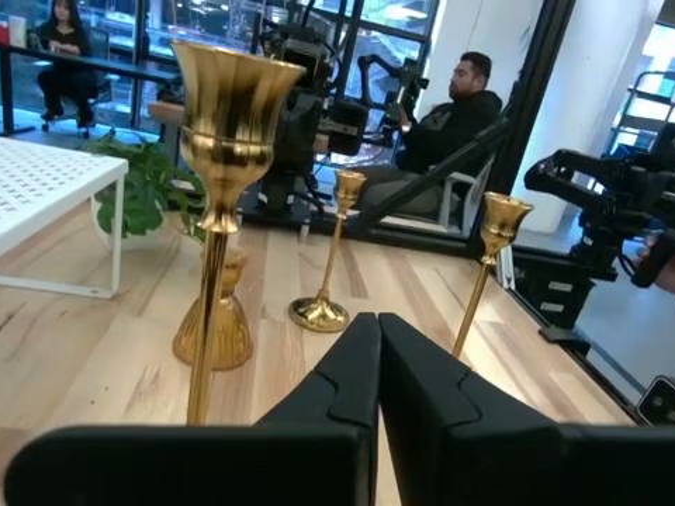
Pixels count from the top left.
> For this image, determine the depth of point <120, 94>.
Approximately 4.29 m.
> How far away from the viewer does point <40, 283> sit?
About 0.45 m from the camera.
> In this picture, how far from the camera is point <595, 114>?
3.66 m or so.
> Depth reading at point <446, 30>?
3.71 m from the camera.
